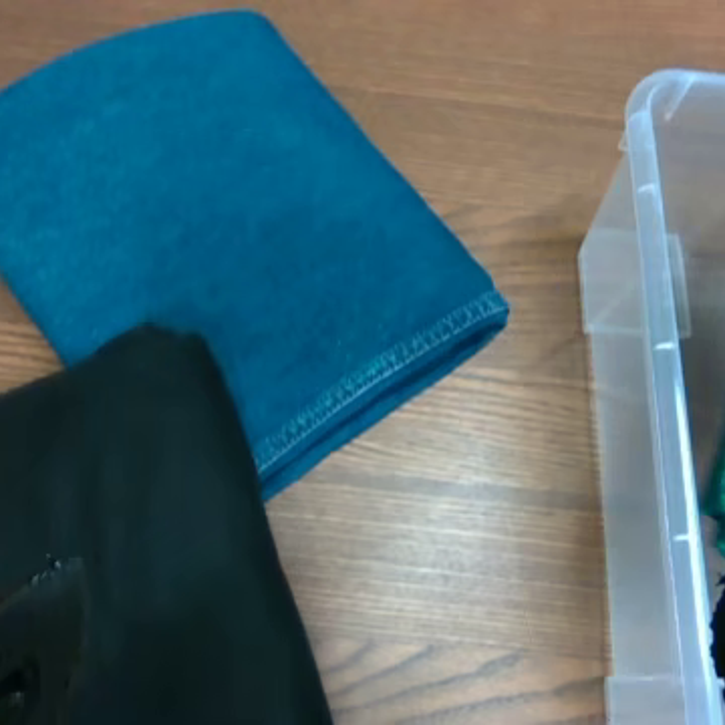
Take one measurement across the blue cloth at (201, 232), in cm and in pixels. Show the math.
Actual span ≈ 28.1 cm
Endpoints: (54, 63), (370, 426)
Apparent span = √((370 − 54)² + (426 − 63)²) = 481 px
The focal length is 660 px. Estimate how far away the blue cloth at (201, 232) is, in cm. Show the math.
Depth = focal length × actual span / apparent span = 660 × 28.1 / 481 = 38.6 cm
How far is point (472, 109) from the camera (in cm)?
48.4
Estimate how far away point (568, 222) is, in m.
0.456
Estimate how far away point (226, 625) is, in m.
0.300
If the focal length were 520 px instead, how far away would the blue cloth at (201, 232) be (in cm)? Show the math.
Depth = focal length × actual span / apparent span = 520 × 28.1 / 481 = 30.4 cm
